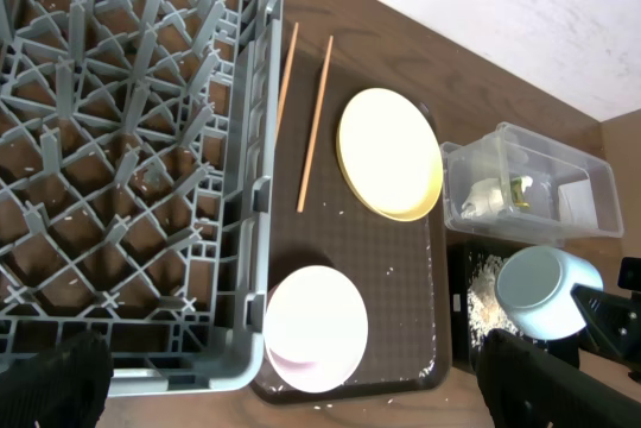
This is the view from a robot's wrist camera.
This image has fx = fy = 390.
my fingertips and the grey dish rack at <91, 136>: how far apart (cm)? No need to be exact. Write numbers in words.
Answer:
thirty-two centimetres
